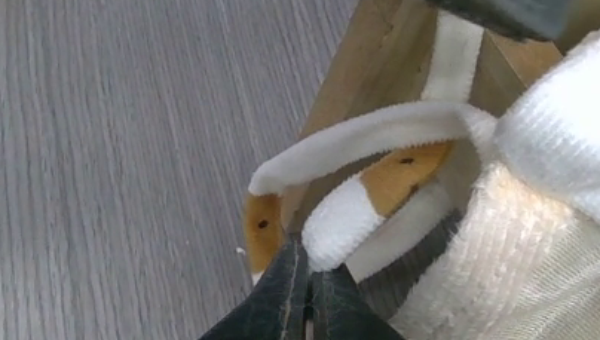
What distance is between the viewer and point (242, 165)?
246 millimetres

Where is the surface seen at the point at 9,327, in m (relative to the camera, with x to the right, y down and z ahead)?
(-0.088, 0.048, 0.197)

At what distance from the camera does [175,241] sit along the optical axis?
22.3cm

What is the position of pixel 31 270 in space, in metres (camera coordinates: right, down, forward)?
(-0.086, 0.032, 0.207)

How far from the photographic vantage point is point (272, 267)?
0.128m

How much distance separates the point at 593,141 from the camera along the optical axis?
0.094 m

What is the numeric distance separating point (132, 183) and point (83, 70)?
0.172 feet

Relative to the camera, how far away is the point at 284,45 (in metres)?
0.281

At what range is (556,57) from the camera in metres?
0.129

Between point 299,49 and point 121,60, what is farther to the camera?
point 299,49

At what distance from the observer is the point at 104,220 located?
0.221 metres

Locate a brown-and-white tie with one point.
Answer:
[349,224]

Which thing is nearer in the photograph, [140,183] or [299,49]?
[140,183]

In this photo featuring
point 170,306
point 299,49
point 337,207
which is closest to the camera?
point 337,207

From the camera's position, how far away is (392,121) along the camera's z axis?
13.0 cm

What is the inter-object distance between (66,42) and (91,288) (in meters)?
0.103

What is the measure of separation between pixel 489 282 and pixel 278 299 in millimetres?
35

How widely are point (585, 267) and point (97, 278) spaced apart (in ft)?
0.517
